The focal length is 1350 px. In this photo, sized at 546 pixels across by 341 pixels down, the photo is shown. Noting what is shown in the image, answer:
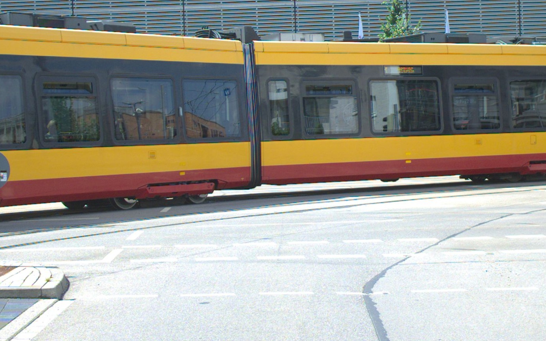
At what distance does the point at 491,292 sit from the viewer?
480 inches

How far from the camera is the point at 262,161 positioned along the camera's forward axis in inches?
1096

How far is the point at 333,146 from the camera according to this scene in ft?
94.9

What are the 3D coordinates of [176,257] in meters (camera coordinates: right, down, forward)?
(-1.10, 0.99, 15.51)

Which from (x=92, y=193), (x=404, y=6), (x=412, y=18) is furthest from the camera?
(x=404, y=6)

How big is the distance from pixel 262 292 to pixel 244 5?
53.2 m

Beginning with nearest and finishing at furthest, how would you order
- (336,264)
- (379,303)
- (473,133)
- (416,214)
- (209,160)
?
(379,303)
(336,264)
(416,214)
(209,160)
(473,133)

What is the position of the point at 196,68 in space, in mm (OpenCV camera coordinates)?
(-1495, -1995, 26310)

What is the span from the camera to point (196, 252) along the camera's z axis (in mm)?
16060

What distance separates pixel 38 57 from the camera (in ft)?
75.2

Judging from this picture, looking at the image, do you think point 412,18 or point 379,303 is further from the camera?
point 412,18

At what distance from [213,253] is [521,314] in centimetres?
593

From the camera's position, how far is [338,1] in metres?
64.4

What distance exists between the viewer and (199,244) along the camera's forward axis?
668 inches

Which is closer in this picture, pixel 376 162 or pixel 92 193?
pixel 92 193

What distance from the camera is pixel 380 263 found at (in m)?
14.5

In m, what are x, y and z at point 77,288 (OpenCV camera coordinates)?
(-1.83, 1.10, 12.65)

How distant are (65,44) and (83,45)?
44 cm

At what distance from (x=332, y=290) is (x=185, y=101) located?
684 inches

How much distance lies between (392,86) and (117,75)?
32.9 ft

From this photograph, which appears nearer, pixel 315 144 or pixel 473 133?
pixel 315 144

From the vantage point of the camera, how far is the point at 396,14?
64356 millimetres

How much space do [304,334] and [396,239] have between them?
294 inches
